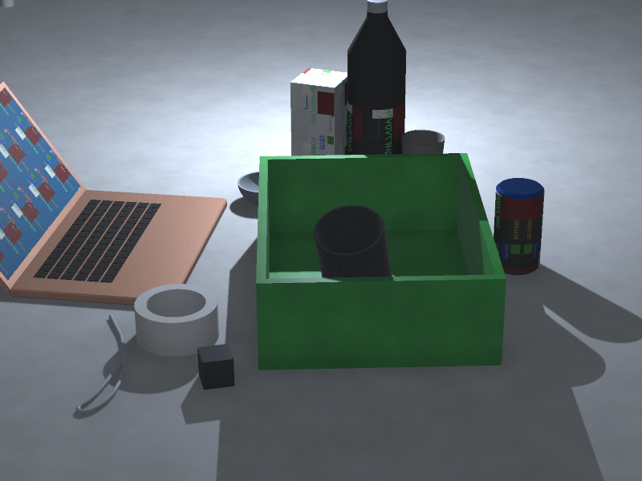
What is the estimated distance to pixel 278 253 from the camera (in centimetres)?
208.5

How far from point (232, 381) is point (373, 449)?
215 millimetres

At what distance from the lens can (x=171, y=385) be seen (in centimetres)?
176.8

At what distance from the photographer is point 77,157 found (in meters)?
2.424

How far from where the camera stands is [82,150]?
8.046 feet

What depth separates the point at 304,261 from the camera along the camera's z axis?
2.061m

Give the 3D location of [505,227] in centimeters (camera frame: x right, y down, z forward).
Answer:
(25.3, -1.8, 199.7)

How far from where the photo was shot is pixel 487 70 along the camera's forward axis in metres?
2.809

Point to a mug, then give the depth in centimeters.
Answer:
(351, 238), 187.5 centimeters

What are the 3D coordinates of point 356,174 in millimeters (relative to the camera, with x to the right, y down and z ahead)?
(52, -96, 2111)

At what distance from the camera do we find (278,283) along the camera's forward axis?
1.747 m

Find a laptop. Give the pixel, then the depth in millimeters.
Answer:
[87,226], 2148 millimeters

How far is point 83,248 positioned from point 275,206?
282 millimetres

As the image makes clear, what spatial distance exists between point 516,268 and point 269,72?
0.942 m

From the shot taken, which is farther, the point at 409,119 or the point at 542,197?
the point at 409,119

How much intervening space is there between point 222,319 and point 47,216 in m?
0.379

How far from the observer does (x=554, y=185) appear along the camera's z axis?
90.77 inches

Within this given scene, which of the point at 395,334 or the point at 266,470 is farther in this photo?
the point at 395,334

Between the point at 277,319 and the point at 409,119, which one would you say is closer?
the point at 277,319
